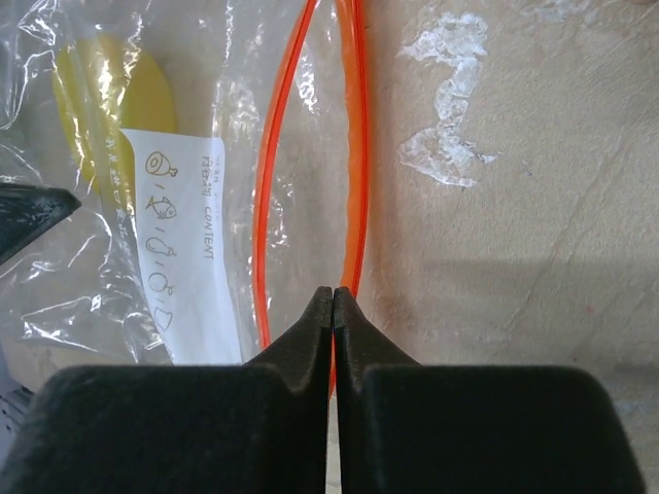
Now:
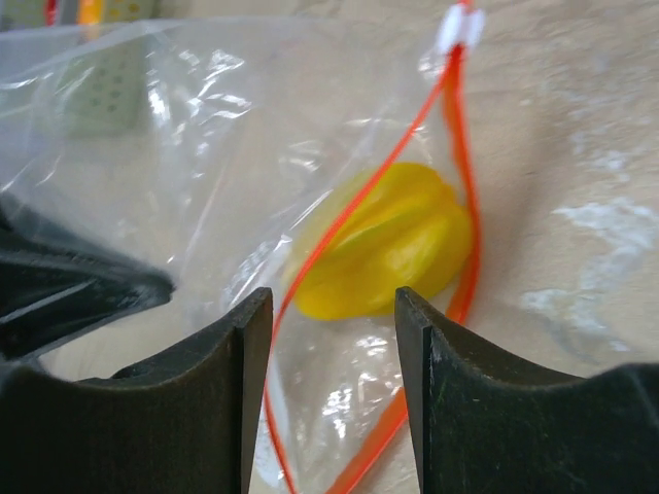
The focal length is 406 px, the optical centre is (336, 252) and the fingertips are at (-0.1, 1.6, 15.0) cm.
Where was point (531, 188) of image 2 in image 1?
[372, 42]
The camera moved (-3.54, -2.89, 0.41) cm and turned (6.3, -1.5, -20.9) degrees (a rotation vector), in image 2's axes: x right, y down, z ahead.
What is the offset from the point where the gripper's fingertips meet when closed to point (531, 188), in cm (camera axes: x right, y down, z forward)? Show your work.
Match in image 1: (372, 42)
Lens distortion: small
Corrected for the turn = (372, 42) rotated by (-6.3, 1.5, 20.9) degrees = (442, 121)
Parallax in x = 442 − 531 = -89 px
Pixels from centre = 442 − 336 = 106 px
Depth = (focal length × move right − pixels from centre × move ahead) ÷ parallax = (406 × (-3.54) − 106 × 0.41) ÷ (-89) = (-1437.24 − 43.46) ÷ (-89) = -1480.7 ÷ (-89) = 16.6 cm
Right of the camera = (x − centre x) × depth ÷ focal length = (531 − 336) × 16.6 ÷ 406 = 8.0 cm
Down from the camera = (y − centre y) × depth ÷ focal length = (188 − 252) × 16.6 ÷ 406 = -2.6 cm
From the fingertips = (right, down, depth) − fingertips = (8.0, -2.6, 16.6) − (-0.1, 1.6, 15.0) = (8.1, -4.2, 1.6) cm
If I closed now, would that point be between the fingertips? no
